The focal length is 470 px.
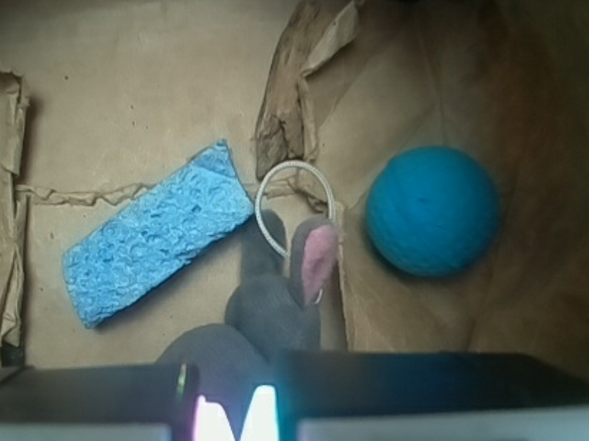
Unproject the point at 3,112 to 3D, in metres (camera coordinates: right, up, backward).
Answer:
(-0.105, 0.040, -0.157)

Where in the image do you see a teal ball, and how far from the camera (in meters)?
(432,208), 0.149 meters

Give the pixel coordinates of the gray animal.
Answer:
(273, 311)

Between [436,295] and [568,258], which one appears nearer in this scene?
[568,258]

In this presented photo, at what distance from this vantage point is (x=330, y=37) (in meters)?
0.16

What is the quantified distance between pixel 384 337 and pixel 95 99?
13.6 cm

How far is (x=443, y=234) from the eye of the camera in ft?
0.49

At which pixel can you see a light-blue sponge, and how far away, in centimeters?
[158, 249], 14.8 centimeters

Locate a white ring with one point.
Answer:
(261, 189)

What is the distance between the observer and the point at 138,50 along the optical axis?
6.82 inches

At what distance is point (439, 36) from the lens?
0.584 feet

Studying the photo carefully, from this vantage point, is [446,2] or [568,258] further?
[446,2]

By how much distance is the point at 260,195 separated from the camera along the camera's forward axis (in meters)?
0.17

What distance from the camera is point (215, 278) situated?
0.539 feet

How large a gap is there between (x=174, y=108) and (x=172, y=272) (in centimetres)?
6.4

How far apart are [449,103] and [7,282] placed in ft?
0.56

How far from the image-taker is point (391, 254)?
0.513ft

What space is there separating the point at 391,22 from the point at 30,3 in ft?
0.45

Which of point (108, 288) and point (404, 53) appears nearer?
point (108, 288)

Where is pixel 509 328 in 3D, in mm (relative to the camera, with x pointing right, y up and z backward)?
(59, -30, -136)

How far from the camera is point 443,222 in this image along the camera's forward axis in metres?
0.15
